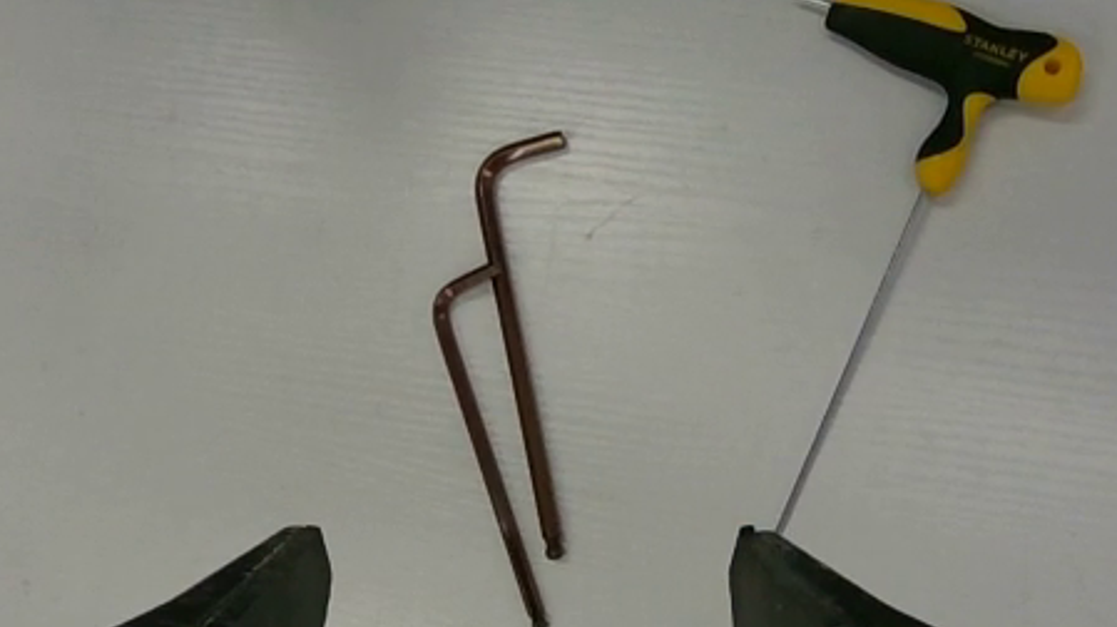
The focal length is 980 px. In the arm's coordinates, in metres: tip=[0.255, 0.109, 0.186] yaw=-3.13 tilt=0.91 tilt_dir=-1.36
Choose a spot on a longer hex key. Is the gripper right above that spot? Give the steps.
Longer hex key: pixel (496, 272)
Going straight down, the gripper lands at: (669, 488)
Error right in the picture ~ -0.058 m
Error up in the picture ~ 0.075 m
Picture right, in the arm's axes = (cos(yaw), sin(yaw)) = (cos(-3.13), sin(-3.13)) = (-1.000, -0.012)
Picture up, in the arm's axes = (-sin(yaw), cos(yaw)) = (0.012, -1.000)
Move = error right * picture right + error up * picture up = -0.058 * (-1.000, -0.012) + 0.075 * (0.012, -1.000) = (0.059, -0.074) m
New position = tip + move = (0.255, 0.109) + (0.059, -0.074) = (0.314, 0.035) m
Length of the move = sqrt(0.059**2 + (-0.074)**2) = 0.095 m
Lined up (within 0.02 m)? 0.095 >= 0.02, so no
